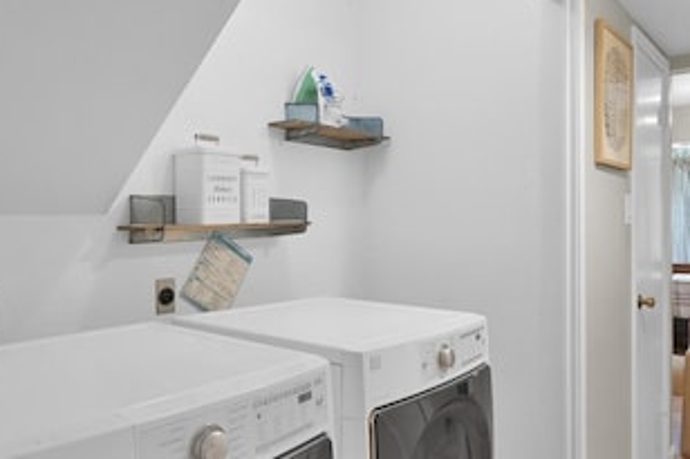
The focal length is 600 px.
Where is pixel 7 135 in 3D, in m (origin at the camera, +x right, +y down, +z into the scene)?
(-0.75, -0.21, 1.35)

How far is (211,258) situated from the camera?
1988 millimetres

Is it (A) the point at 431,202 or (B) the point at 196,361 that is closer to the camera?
(B) the point at 196,361

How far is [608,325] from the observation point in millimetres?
2199

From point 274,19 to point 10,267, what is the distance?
50.2 inches

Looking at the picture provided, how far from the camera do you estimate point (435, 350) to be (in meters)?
1.49

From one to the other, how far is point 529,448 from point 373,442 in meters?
1.24

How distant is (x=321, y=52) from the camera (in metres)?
2.46

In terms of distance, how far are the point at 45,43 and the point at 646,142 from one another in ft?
8.22

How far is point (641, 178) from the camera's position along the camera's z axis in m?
2.67

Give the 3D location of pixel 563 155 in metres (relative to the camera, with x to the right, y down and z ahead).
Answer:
(0.69, -0.23, 1.87)

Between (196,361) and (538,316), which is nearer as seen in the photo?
(196,361)

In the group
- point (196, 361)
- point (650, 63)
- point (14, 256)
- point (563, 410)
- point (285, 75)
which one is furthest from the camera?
point (650, 63)

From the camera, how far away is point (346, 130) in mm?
2332

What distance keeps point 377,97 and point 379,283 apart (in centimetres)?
82

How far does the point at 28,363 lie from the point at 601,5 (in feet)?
6.86

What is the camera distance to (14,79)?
1.26 metres

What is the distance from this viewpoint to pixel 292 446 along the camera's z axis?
3.57 feet

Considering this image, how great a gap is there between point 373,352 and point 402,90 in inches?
60.3

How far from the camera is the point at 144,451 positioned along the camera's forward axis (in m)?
0.86

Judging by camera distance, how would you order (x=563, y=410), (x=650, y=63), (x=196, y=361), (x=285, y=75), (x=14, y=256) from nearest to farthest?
(x=196, y=361) → (x=14, y=256) → (x=563, y=410) → (x=285, y=75) → (x=650, y=63)

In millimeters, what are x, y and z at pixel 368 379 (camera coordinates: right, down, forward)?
(53, 322, 1294)

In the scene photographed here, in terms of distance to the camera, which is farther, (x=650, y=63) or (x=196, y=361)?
(x=650, y=63)
